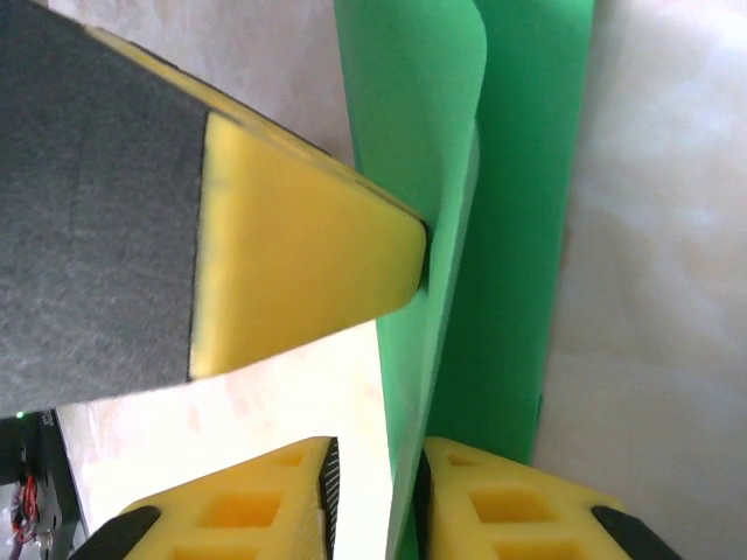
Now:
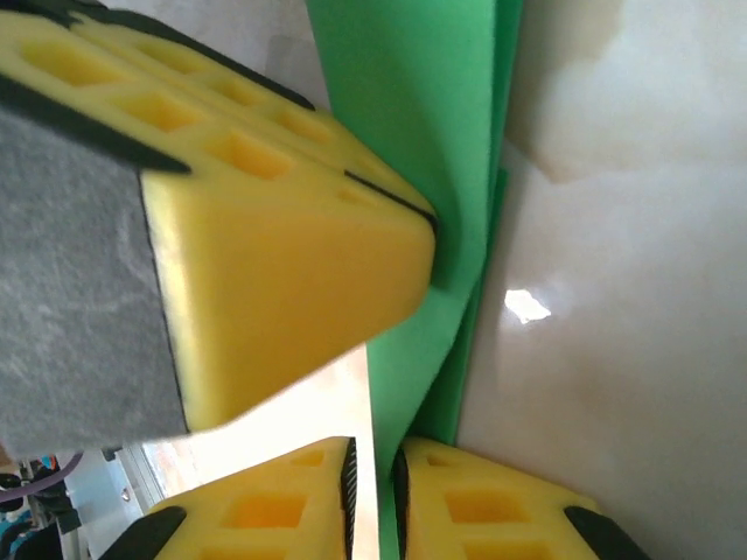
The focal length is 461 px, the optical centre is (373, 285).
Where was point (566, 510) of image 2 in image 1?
on the gripper
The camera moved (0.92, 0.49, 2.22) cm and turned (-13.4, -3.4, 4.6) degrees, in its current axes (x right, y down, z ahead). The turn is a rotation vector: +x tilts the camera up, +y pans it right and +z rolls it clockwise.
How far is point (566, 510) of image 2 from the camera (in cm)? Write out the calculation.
Same point in image 1: it moves with the camera, so can't triangulate
Depth ≈ 6.3 cm
